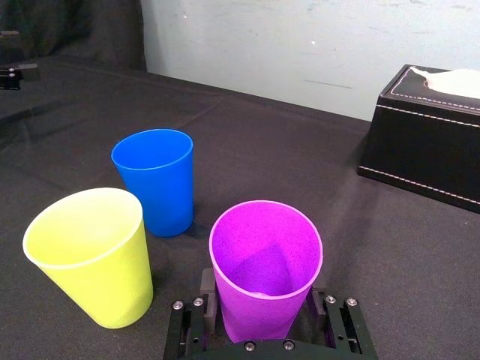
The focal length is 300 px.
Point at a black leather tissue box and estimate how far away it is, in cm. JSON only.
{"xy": [427, 134], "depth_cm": 27.6}
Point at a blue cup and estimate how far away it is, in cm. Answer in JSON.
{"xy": [154, 181], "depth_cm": 22.1}
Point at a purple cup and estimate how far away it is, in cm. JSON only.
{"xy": [267, 255], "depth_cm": 18.3}
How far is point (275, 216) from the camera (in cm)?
17.1
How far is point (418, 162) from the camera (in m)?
0.295
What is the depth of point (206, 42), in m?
0.855
